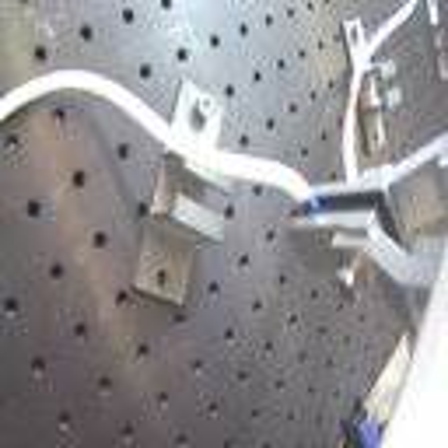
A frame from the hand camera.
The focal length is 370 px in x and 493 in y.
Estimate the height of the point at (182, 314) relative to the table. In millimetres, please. It's 0 mm up.
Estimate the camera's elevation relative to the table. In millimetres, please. It's 172 mm up.
